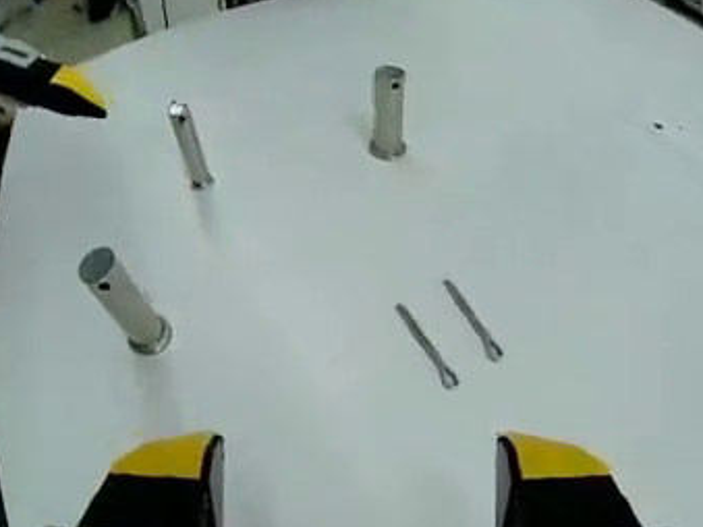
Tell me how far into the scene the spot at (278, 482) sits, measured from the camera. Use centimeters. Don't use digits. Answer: seventeen centimetres
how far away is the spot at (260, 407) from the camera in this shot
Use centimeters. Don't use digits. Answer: nineteen centimetres
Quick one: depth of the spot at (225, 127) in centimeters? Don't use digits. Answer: thirty-three centimetres
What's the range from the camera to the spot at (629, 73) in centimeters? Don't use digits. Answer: forty-one centimetres
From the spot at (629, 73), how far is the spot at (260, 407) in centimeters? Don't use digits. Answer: fifty-two centimetres
